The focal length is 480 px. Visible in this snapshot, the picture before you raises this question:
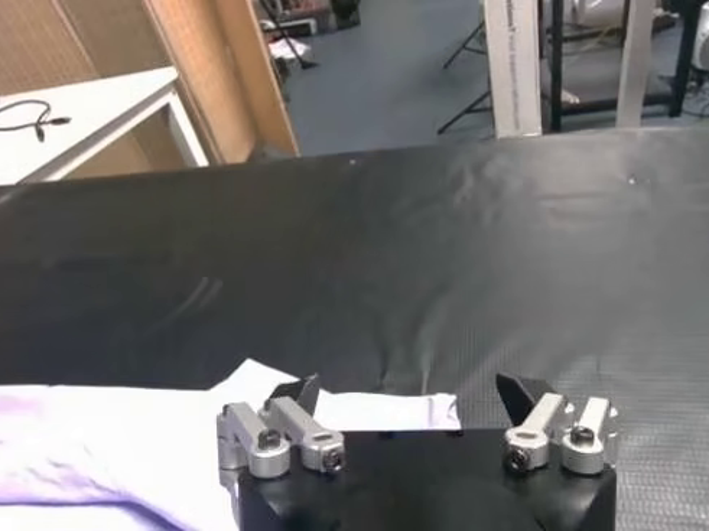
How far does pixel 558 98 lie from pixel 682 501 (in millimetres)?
2146

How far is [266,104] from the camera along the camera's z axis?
2.285 meters

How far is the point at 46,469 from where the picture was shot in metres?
0.284

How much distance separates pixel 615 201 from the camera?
1.237 feet

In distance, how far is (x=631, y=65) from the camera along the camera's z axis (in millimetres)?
1188

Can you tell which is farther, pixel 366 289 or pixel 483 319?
pixel 366 289

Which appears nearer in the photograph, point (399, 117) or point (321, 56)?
point (399, 117)

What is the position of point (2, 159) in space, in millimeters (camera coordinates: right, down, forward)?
(-653, -197, 926)

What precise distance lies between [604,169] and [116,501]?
1.456ft

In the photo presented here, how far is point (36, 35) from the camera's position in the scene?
6.971ft

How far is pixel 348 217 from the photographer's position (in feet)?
1.508

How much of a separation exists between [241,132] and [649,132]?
2202mm

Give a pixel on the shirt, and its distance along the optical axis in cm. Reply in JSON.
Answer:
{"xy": [357, 411], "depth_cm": 28.6}

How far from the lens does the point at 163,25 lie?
6.198 ft

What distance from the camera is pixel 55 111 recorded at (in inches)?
44.68

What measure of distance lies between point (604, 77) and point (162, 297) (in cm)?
270.7

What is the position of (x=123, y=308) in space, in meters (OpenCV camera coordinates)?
(-0.206, 0.038, 0.438)

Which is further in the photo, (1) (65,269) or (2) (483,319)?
(1) (65,269)
